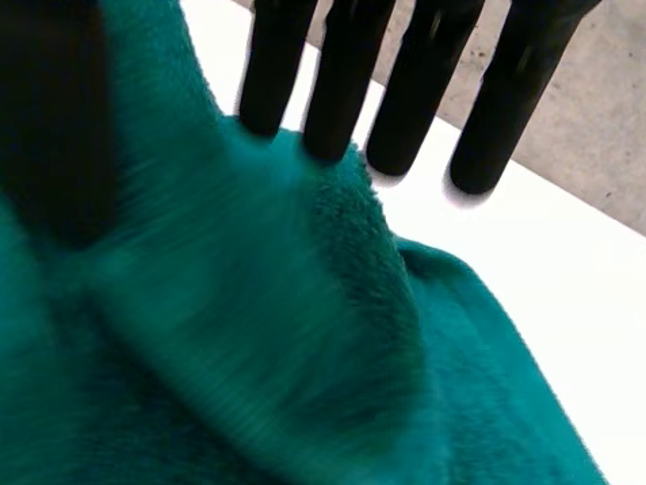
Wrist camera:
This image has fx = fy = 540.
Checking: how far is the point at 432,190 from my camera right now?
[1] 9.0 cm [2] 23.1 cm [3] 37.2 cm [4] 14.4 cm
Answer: 3
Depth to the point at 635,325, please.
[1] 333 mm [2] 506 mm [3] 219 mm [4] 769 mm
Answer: 1
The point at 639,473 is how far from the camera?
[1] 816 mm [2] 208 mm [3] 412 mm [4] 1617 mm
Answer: 2
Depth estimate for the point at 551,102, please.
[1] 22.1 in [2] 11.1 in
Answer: 1
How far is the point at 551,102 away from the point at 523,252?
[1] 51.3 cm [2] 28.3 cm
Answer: 2
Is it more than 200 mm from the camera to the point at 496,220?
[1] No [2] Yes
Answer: 2
